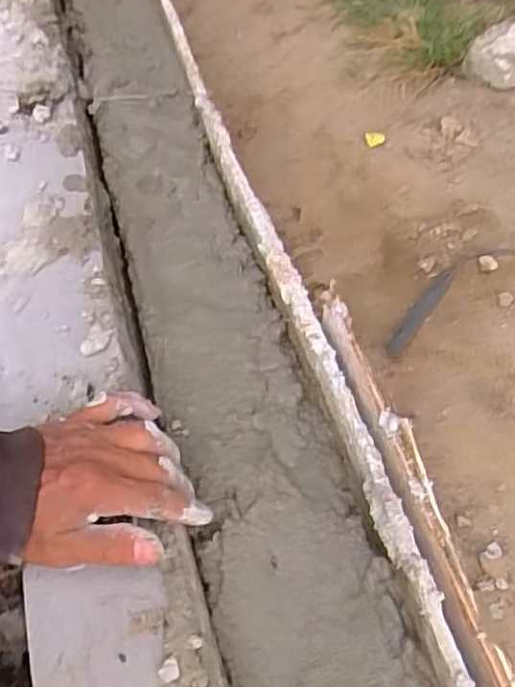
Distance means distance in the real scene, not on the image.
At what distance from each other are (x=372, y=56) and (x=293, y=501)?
0.717 m

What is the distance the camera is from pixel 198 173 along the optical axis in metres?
0.658

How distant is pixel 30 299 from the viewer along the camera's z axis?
1.765 feet

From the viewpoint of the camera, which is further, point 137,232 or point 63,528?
point 137,232

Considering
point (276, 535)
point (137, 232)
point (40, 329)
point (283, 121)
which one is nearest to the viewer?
point (276, 535)

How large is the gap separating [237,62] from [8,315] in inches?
24.07

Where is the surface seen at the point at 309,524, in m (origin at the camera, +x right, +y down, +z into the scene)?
(0.034, 0.119, 0.438)

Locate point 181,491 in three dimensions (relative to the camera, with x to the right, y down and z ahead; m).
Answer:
(-0.046, 0.091, 0.414)

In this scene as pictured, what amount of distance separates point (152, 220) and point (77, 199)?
0.071m

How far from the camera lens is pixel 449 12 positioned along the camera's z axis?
1.003 metres

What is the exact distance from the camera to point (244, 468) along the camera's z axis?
46.1 centimetres

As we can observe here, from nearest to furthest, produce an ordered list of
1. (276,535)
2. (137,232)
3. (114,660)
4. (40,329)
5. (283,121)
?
(114,660)
(276,535)
(40,329)
(137,232)
(283,121)

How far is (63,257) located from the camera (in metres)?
0.549

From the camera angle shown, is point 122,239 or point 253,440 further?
point 122,239

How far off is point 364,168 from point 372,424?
1.535 feet

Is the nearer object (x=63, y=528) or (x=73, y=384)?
(x=63, y=528)

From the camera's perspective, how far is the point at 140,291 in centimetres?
58.1

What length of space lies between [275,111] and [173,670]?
739mm

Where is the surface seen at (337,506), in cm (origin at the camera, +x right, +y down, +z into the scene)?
(5.3, 10.8, 44.3)

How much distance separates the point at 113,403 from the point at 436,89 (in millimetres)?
674

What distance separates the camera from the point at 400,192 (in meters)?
0.785

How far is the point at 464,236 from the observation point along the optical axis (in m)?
0.738

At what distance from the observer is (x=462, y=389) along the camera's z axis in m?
0.609
